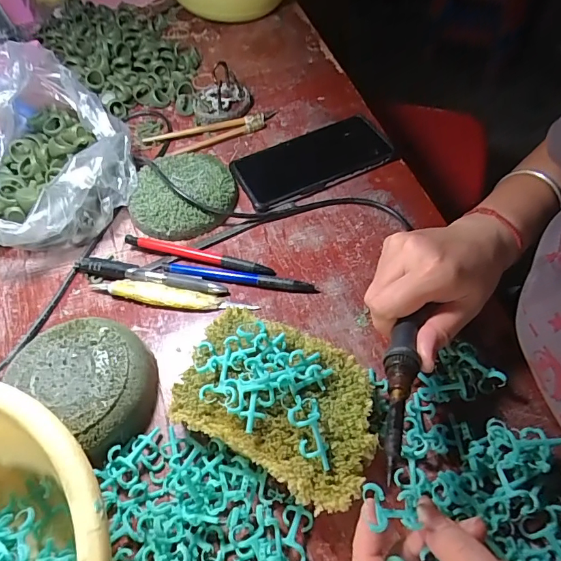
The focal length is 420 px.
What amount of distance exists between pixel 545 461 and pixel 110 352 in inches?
11.54

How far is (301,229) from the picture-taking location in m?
0.406

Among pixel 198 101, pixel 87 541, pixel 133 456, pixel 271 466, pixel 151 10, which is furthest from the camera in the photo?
pixel 151 10

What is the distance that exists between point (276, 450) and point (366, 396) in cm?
6.9

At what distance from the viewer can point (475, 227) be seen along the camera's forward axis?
0.331m

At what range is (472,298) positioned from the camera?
0.290m

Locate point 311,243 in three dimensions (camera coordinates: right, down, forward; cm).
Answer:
(2.9, -3.4, 39.7)

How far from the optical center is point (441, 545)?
208mm

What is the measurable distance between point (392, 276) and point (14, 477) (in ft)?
0.944

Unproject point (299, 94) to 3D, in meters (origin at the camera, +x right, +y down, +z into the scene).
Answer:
(0.024, -0.231, 0.526)

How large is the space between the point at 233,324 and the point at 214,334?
0.053 ft

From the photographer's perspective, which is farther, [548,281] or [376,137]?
[376,137]

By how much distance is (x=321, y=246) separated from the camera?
39.4 cm

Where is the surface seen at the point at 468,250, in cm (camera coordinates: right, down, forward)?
(13.2, -2.1, 29.7)

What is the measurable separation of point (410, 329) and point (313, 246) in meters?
0.139

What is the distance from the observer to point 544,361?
0.256 metres

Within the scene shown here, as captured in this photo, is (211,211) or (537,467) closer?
(537,467)

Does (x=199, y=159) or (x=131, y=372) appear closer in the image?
(x=131, y=372)

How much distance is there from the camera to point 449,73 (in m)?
1.761

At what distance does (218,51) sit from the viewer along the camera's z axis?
598mm

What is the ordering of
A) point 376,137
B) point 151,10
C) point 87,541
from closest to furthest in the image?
1. point 87,541
2. point 376,137
3. point 151,10

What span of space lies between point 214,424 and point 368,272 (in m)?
0.186

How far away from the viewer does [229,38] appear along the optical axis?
0.623m
